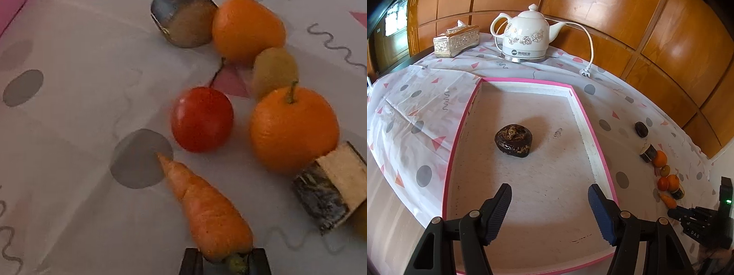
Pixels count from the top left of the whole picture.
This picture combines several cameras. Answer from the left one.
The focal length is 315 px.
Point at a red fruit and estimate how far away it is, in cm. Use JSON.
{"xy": [202, 119], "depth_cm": 13.3}
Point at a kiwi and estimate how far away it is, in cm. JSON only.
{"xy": [273, 70], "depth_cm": 14.3}
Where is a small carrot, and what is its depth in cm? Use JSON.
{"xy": [210, 206], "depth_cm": 12.1}
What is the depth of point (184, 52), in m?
0.18
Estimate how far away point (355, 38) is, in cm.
18.5
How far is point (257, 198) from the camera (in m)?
0.14
